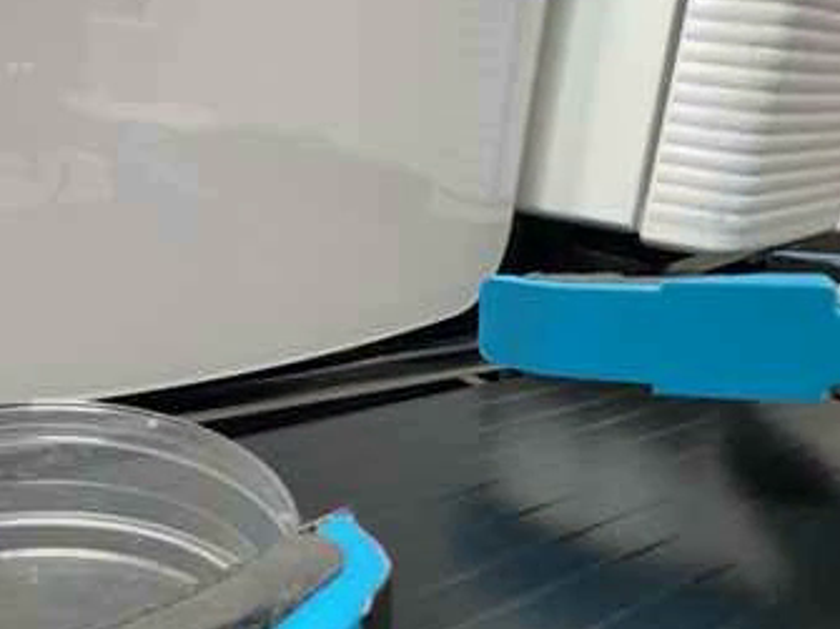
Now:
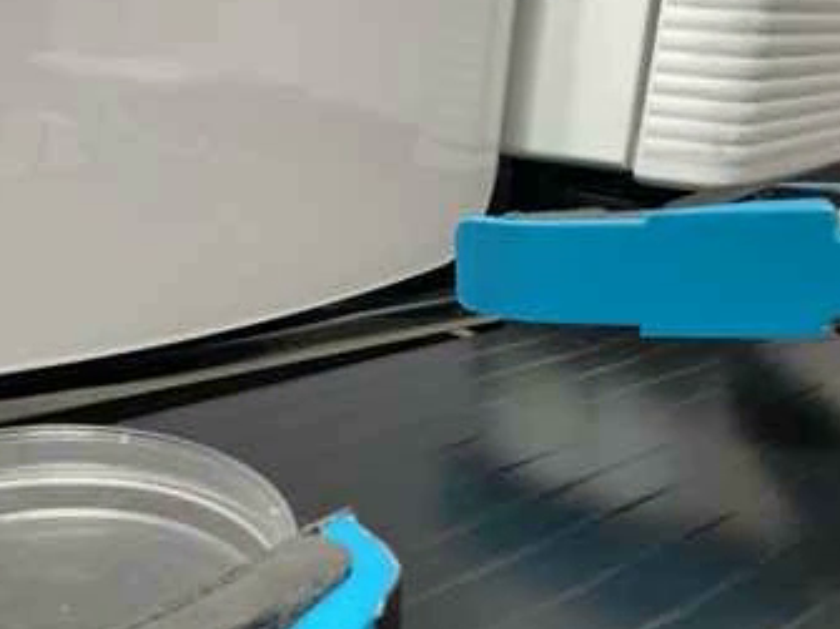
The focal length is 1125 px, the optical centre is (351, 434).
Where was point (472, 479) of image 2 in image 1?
[488, 523]
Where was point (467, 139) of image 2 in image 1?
[484, 194]
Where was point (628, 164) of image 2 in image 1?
[634, 226]
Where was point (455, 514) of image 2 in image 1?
[473, 556]
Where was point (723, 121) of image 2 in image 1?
[726, 189]
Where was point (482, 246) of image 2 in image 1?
[504, 304]
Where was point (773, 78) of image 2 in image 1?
[774, 151]
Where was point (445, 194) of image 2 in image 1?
[463, 246]
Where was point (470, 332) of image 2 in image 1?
[480, 379]
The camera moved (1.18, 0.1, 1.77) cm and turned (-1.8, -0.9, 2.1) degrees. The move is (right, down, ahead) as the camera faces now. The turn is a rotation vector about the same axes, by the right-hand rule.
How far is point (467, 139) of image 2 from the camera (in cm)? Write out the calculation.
Match in image 1: (484, 194)
Lens distortion: small
Corrected for the turn = (484, 194) rotated by (1.8, 0.9, -2.1) degrees = (493, 151)
Disparity in x = 493 - 467 = 26 px
Pixels from centre = 493 - 351 = 142 px
Depth = (focal length * move right - pixels from centre * move ahead) / disparity = (1125 * 1.18 - 142 * 1.77) / 26 = (1327.5 - 251.34) / 26 = 1076.16 / 26 = 41.4 cm
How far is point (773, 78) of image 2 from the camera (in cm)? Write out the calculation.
Match in image 1: (774, 151)
Lens distortion: small
Corrected for the turn = (774, 151) rotated by (1.8, 0.9, -2.1) degrees = (787, 95)
Disparity in y = 95 - 78 = 17 px
Pixels from centre = 95 - 434 = -339 px
Depth = (focal length * move down - pixels from centre * move ahead) / disparity = (1125 * 0.1 - (-339) * 1.77) / 17 = (112.5 - (-600.03)) / 17 = 712.53 / 17 = 41.9 cm
